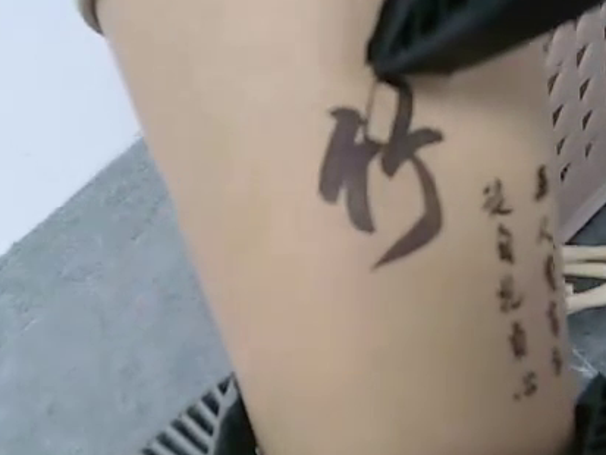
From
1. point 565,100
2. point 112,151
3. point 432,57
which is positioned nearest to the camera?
point 432,57

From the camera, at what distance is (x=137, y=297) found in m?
0.40

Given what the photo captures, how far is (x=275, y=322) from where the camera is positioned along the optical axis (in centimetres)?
8.7

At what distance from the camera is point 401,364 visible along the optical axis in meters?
0.08

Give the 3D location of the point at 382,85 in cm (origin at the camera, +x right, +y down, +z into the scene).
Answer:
(0.9, -1.6, 7.7)

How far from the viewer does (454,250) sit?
8.1cm

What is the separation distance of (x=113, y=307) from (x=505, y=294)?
0.35 metres

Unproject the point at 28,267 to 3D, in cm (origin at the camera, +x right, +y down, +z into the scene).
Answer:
(-19.3, 2.9, 47.0)

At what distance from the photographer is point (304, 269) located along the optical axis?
0.08 meters

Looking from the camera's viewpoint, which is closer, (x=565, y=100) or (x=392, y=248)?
(x=392, y=248)

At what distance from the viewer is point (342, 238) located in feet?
0.26

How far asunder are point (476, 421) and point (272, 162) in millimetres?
44

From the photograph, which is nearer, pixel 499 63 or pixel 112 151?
pixel 499 63

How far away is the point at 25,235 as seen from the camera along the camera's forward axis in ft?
1.64

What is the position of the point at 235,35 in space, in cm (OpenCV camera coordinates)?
(-0.8, -2.1, 7.7)

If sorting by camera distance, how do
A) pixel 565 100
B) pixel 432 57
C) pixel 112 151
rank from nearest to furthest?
pixel 432 57 → pixel 565 100 → pixel 112 151

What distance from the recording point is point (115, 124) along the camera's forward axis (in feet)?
1.67

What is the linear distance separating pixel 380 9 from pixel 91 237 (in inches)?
16.46

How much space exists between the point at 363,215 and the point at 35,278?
424mm

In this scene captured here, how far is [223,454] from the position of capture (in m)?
0.10

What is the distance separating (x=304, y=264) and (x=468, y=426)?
31 mm

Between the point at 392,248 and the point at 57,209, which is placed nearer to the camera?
the point at 392,248

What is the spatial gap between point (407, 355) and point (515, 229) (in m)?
0.02
